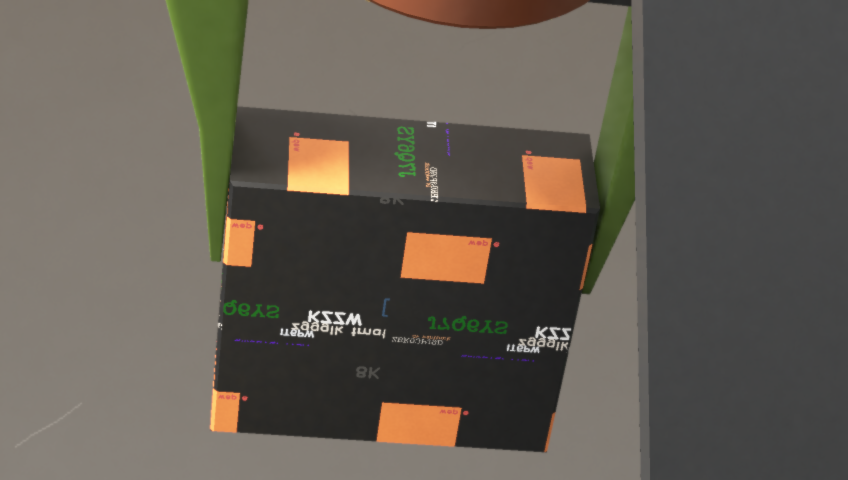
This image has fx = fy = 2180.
Answer this for the image: the spot at (708, 81) closer to the camera than the box @ (400, 279)? Reply YES or NO.
Answer: YES
Answer this for the image: the spot at (113, 88) closer to the camera than the spot at (371, 299)? Reply YES or NO.
Answer: NO
Answer this for the image: the spot at (424, 294) closer to the camera than the spot at (807, 30)? Reply YES or NO.
Answer: NO
